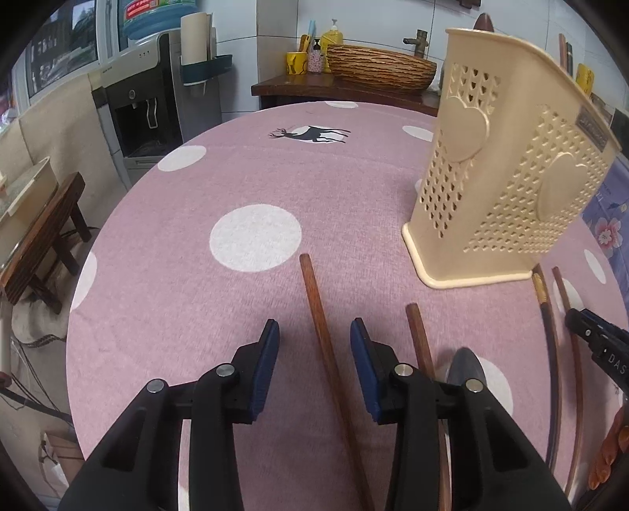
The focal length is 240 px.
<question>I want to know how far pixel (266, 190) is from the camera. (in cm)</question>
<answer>21.2</answer>
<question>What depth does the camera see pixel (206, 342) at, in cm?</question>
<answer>12.3</answer>
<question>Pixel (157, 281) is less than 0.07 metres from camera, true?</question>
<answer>no</answer>
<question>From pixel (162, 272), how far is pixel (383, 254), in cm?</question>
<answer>16.1</answer>
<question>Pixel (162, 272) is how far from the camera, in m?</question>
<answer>0.150</answer>
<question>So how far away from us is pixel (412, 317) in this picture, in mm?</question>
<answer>135</answer>
